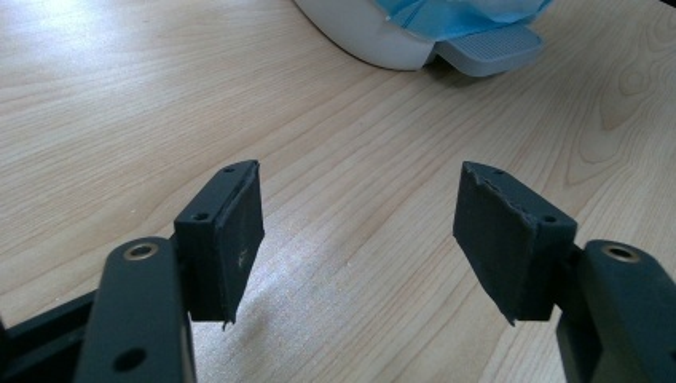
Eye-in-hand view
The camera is 13.7 cm above the tabletop.
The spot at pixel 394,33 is 3.0 cm above the tabletop.
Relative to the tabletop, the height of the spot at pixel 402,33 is 3.1 cm.
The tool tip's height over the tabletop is 4.7 cm.
